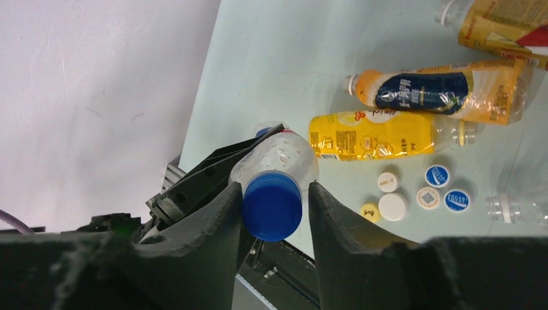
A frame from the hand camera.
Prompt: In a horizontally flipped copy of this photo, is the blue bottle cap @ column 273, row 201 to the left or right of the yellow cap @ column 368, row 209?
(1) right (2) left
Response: (1) right

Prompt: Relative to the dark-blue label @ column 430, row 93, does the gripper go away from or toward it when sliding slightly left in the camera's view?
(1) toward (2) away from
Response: (2) away from

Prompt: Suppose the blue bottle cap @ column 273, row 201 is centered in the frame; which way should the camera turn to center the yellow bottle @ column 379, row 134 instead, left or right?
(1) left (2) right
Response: (2) right

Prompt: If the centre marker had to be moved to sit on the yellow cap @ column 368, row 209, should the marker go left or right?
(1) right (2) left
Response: (1) right

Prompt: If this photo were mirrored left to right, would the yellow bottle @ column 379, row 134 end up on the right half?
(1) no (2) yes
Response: (1) no

